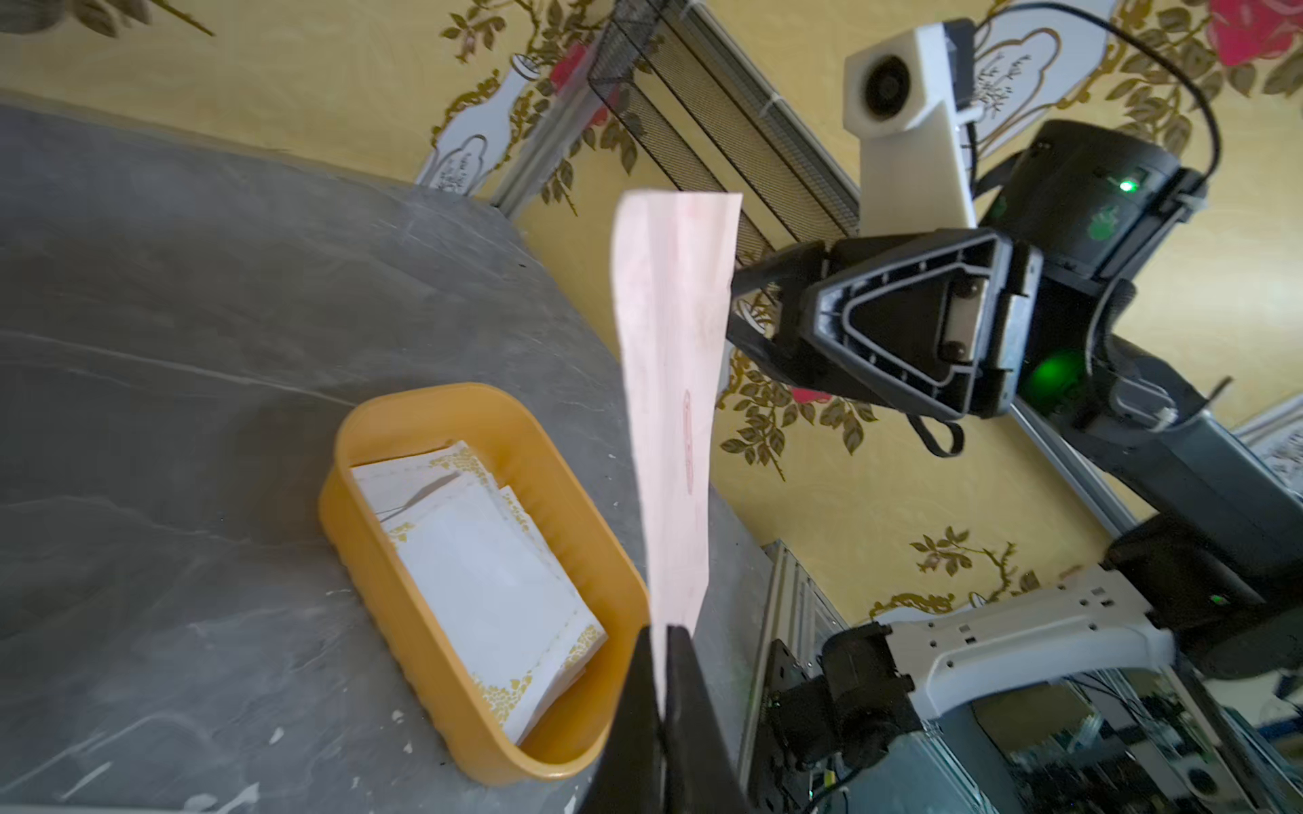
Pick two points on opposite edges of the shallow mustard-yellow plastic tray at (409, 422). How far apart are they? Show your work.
True size ≈ 16.1 cm
Edge pixels: (385, 637), (598, 513)
Size in the image = √((598 − 385)² + (637 − 513)²) = 246 px
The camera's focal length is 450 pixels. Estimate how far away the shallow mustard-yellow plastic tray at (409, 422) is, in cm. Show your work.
Distance from the camera = focal length × true size / size in the image = 450 × 16.1 / 246 = 29.5 cm
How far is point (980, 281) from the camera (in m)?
0.16
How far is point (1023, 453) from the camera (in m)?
0.63
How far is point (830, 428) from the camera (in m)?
0.71
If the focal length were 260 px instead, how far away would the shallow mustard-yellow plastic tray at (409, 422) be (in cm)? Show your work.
Distance from the camera = focal length × true size / size in the image = 260 × 16.1 / 246 = 17.0 cm
